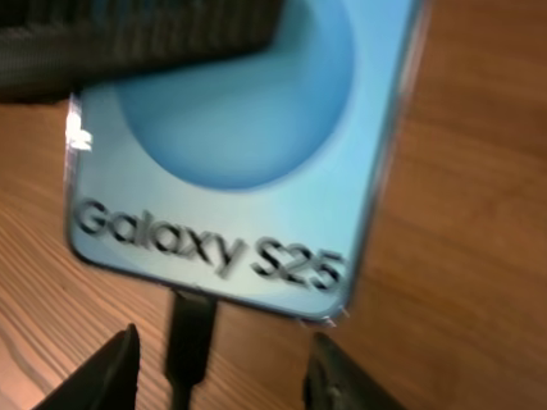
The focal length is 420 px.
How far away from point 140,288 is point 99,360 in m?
0.34

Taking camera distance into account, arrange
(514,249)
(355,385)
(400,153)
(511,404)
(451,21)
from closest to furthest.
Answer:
(355,385), (511,404), (514,249), (400,153), (451,21)

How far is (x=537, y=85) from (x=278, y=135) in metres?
0.40

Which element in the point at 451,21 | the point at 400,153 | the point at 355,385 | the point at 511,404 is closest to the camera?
the point at 355,385

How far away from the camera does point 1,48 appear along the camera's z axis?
7.0 centimetres

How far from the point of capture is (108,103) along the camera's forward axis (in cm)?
8.4

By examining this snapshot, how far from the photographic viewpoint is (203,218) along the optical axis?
0.09 meters

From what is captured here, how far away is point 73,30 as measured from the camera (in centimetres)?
7.1

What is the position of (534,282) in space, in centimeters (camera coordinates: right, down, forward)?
(19.7, 5.9, 34.2)

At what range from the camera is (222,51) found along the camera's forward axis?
0.08 metres

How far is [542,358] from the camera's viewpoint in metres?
0.32

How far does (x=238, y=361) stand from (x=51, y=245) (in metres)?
0.25

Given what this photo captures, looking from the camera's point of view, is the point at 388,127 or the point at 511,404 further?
the point at 511,404

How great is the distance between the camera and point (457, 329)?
13.30 inches

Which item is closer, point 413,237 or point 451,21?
point 413,237

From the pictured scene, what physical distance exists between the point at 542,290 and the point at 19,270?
49.2cm

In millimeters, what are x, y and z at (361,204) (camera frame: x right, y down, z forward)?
(17, 0, 86)

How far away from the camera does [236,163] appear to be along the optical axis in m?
0.09

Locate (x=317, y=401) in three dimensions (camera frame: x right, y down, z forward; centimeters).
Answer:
(0.9, 4.0, 8.7)

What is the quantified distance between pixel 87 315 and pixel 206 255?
0.37 meters

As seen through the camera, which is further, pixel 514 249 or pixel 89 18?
pixel 514 249

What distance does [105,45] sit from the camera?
7.3cm
